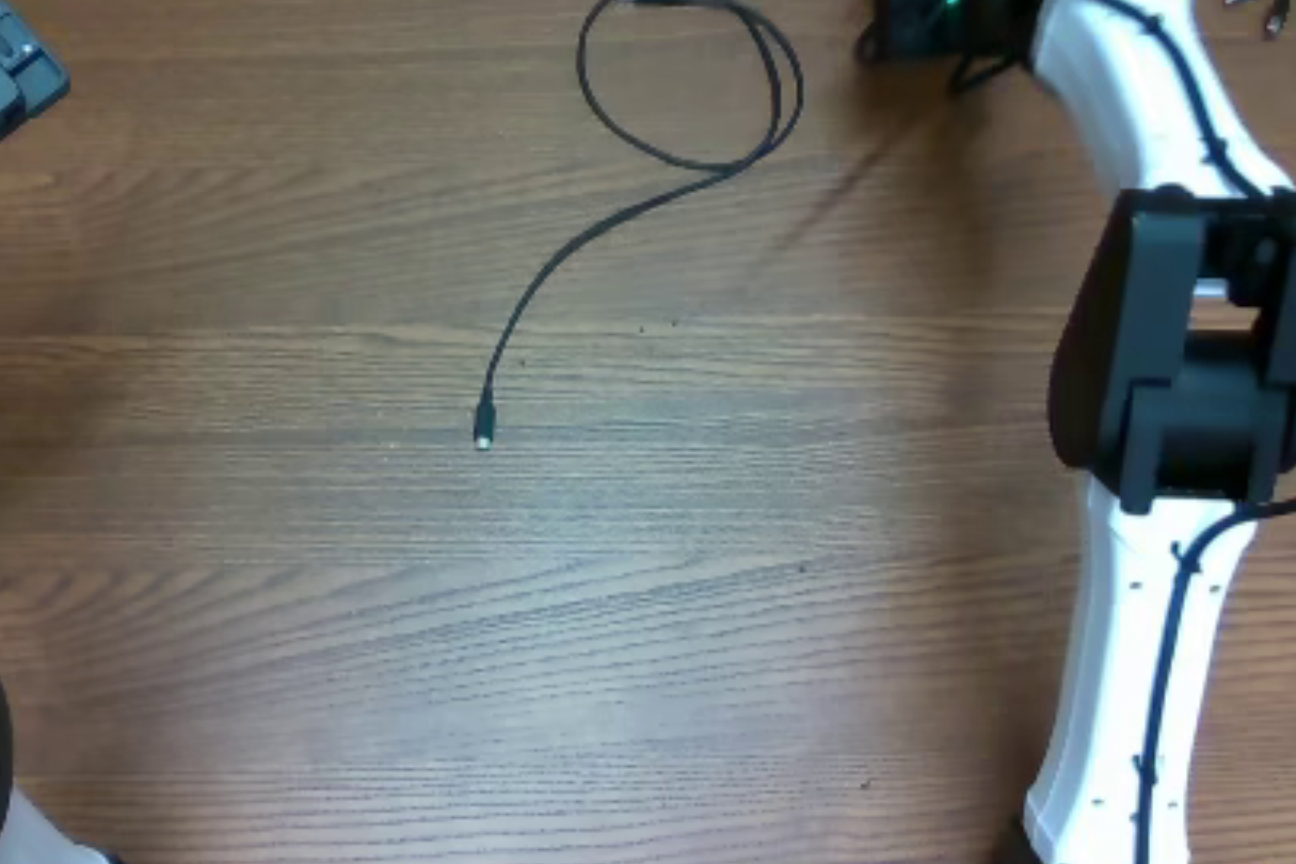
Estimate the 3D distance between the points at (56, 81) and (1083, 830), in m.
0.56
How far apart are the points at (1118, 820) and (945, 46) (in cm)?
47.7
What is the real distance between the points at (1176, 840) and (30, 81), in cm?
60.7
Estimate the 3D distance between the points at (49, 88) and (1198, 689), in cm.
56.0
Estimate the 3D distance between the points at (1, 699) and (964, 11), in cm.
66.2
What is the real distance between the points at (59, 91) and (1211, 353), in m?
0.49
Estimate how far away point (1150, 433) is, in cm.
60.5
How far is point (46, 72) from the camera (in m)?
0.60
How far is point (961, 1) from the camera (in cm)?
85.9
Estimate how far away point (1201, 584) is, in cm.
62.7
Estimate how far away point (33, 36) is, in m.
0.60
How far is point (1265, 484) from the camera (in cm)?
60.9
